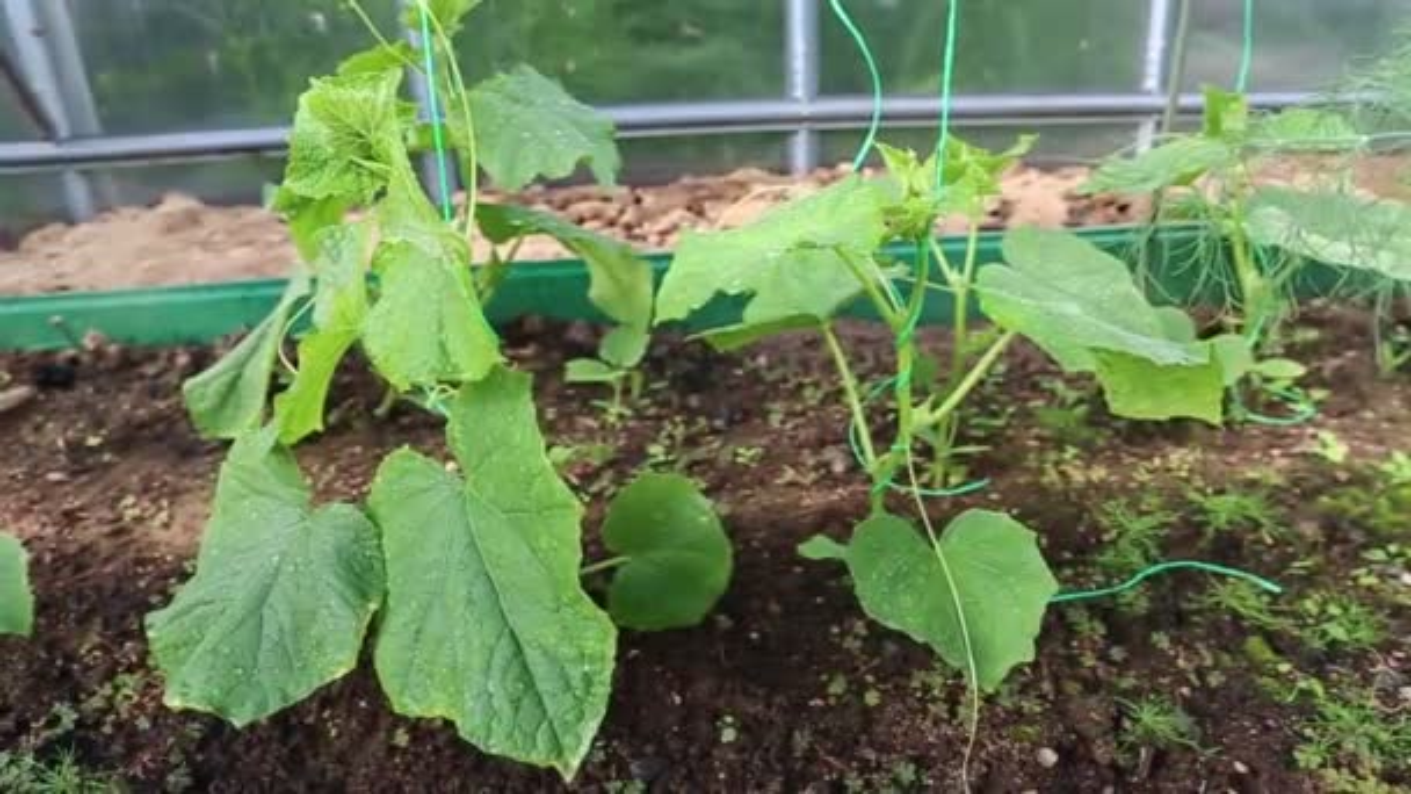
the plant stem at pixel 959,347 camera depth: 116 cm.
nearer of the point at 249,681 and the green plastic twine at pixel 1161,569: The point at 249,681.
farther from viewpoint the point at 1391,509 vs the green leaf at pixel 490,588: The point at 1391,509.
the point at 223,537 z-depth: 97 cm.
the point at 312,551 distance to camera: 95 cm.
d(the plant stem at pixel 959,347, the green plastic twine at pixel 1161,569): 18 cm.
